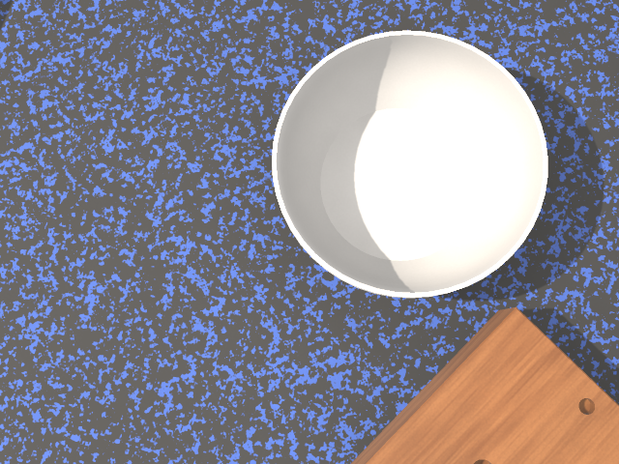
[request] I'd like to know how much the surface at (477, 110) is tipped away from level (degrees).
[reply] approx. 57 degrees
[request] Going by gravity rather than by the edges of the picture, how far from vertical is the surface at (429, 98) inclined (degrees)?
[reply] approx. 41 degrees
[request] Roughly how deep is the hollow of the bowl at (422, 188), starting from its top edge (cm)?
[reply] approx. 3.5 cm
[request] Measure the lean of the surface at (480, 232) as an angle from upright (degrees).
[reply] approx. 39 degrees
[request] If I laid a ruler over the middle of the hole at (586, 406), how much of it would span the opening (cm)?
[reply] approx. 0.6 cm
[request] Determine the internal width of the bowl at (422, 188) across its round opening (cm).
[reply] approx. 9.2 cm
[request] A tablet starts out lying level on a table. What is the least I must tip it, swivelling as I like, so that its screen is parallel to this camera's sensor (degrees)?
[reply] approx. 9 degrees
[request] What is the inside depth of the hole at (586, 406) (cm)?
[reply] approx. 0.4 cm
